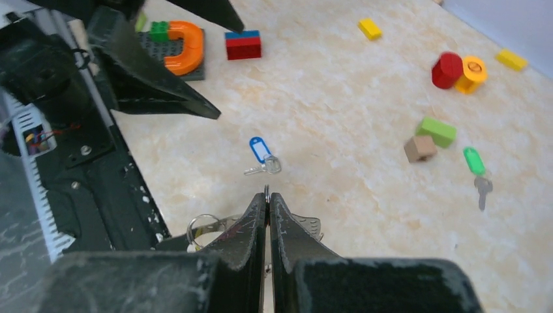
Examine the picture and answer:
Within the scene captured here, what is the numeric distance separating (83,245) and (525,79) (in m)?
0.767

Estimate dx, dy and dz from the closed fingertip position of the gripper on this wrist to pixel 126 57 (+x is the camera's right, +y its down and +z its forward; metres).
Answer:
(-0.078, -0.075, 0.004)

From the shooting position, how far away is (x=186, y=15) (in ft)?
1.883

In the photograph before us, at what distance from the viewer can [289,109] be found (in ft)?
1.528

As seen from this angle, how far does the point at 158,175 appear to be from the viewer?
402 mm

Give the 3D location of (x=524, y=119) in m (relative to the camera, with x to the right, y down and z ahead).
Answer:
(0.422, -0.067, 0.474)

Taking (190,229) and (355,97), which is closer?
(190,229)

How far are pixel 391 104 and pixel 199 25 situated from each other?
40.2 cm

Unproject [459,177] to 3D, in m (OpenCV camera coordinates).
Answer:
(0.272, 0.028, 0.416)

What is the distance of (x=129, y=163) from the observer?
1.338 feet

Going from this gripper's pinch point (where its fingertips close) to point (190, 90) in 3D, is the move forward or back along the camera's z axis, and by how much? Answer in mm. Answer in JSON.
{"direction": "forward", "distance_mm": 61}

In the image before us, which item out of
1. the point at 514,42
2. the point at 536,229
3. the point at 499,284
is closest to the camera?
the point at 499,284

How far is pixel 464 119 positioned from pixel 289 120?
296mm

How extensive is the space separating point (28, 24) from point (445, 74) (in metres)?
0.597

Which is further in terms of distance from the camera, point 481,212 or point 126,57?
point 481,212

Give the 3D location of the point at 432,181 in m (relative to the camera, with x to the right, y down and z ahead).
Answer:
(0.228, 0.034, 0.411)

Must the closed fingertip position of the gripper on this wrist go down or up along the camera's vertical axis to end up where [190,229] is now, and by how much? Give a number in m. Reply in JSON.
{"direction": "down", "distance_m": 0.070}

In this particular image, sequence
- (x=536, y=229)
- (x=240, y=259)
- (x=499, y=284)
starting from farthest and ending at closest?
(x=536, y=229)
(x=499, y=284)
(x=240, y=259)

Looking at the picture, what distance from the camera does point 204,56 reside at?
0.519 metres

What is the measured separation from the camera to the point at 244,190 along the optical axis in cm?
39.4

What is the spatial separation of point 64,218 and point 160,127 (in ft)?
0.575

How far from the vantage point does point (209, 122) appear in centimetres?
44.9

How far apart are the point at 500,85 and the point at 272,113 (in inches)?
16.67

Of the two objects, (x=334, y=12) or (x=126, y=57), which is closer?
(x=126, y=57)

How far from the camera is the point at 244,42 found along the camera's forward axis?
49.5 centimetres

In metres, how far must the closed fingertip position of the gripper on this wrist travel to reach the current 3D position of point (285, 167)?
0.265

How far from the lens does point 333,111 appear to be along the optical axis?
1.534 feet
